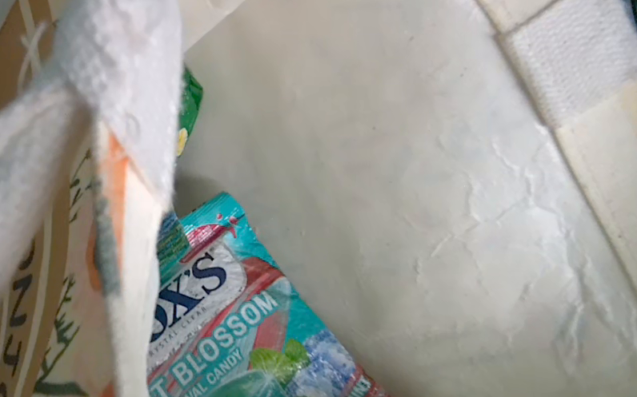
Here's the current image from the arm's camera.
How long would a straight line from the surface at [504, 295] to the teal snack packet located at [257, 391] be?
About 117 mm.
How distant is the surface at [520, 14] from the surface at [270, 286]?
About 152 mm.
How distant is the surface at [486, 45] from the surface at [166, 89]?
About 168 mm.
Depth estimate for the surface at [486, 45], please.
About 225 mm.
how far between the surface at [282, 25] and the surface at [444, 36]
About 68 mm.
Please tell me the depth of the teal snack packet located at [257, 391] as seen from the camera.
About 259 mm.
